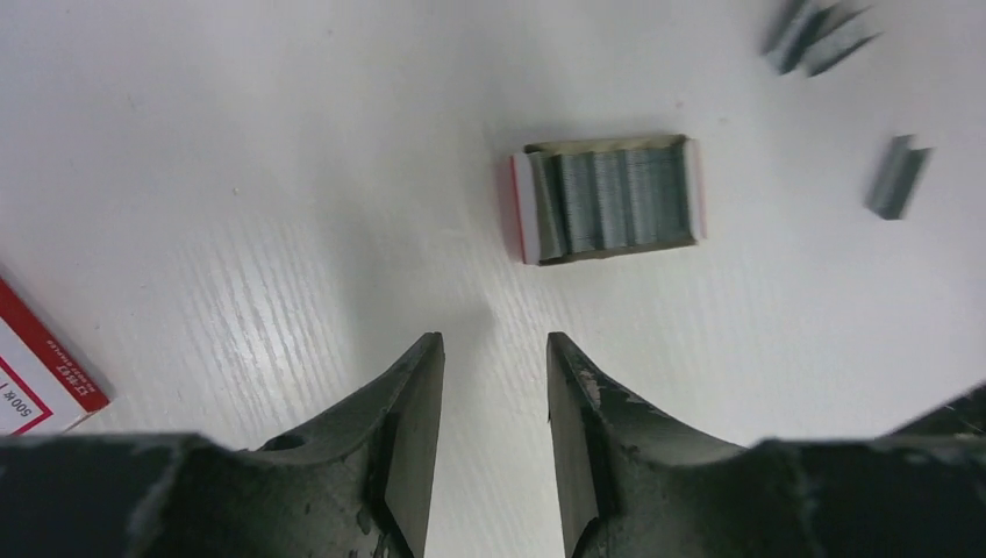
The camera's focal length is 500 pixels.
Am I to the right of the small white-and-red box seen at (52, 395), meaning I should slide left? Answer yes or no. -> Yes.
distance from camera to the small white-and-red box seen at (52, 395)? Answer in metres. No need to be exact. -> About 0.14 metres.
